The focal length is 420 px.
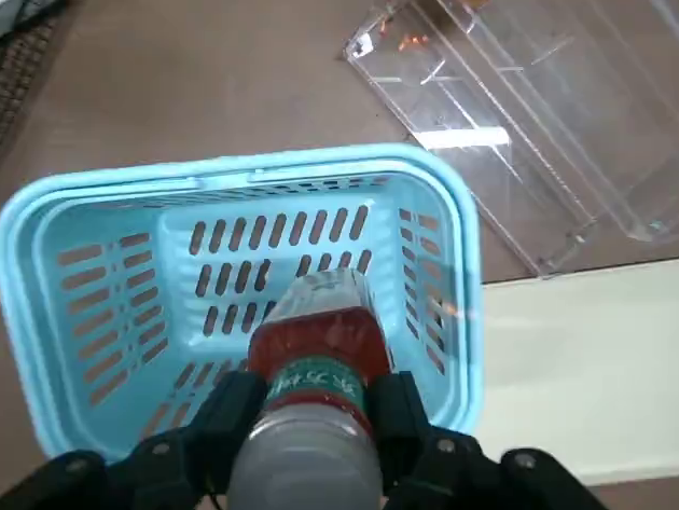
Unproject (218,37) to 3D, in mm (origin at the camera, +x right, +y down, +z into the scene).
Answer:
(-121, -218, 418)

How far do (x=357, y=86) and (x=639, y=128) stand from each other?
296 mm

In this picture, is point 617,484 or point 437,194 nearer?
point 437,194

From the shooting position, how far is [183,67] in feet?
1.389

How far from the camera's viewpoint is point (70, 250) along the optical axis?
32.0cm

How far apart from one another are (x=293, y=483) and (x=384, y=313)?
1.206 ft

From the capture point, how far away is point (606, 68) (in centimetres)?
41.6

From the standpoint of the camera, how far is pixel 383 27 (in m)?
0.413

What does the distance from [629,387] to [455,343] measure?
1.077 feet

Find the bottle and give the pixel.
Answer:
(317, 353)

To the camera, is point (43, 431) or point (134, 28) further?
point (134, 28)

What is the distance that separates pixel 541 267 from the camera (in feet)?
1.486

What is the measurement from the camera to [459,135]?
0.431 meters

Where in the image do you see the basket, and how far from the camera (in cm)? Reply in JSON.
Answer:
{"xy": [213, 171], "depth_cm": 26.7}

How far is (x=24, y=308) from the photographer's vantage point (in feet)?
0.930

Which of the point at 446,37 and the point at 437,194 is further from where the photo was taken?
the point at 446,37

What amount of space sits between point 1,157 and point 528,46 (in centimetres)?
55.7

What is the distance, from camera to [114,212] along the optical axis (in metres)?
0.363

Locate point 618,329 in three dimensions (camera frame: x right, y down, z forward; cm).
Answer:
(31.6, 8.4, 46.3)
